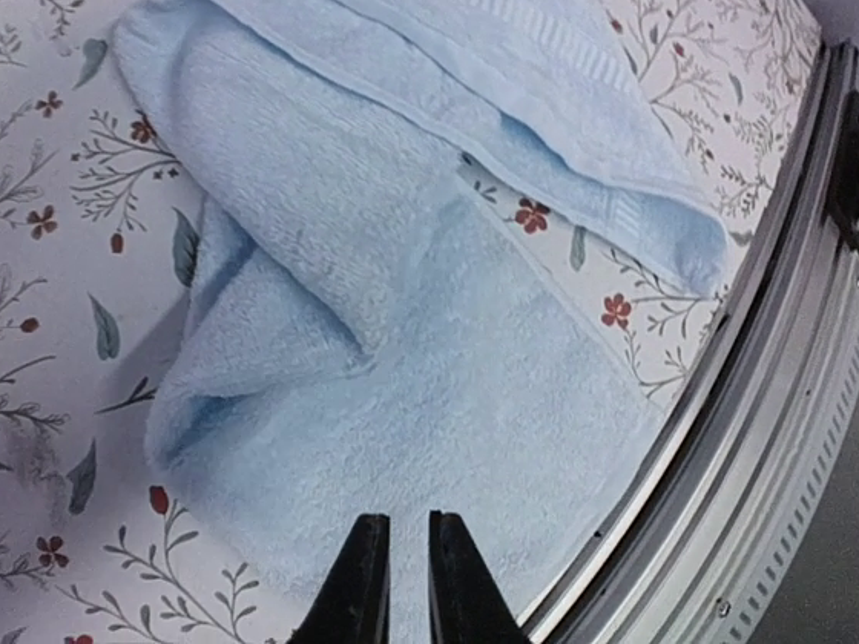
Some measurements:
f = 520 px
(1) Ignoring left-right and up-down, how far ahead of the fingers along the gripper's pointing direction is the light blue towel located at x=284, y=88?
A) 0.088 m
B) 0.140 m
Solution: B)
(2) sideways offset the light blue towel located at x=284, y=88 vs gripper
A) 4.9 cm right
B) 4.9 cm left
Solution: B)
